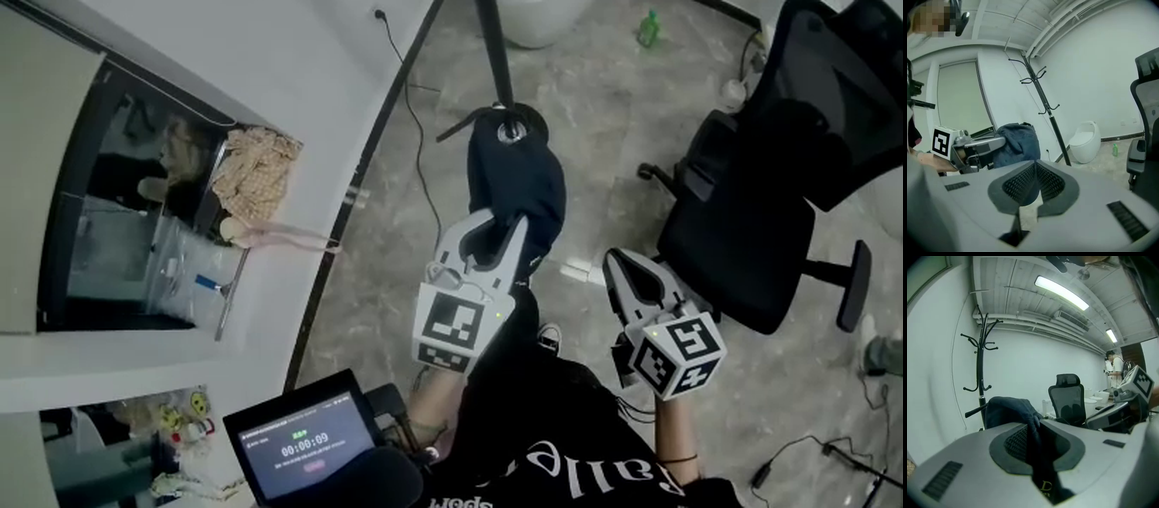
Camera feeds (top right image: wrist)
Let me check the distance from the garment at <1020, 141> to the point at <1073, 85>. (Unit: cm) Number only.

180.5

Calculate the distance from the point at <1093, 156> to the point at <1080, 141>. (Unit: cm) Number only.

43.7

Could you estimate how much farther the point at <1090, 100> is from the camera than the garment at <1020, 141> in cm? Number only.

106.0

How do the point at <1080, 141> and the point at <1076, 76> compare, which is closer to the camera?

point at <1080, 141>

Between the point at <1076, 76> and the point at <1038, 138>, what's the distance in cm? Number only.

152.4

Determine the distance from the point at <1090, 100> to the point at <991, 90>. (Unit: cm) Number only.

186.5

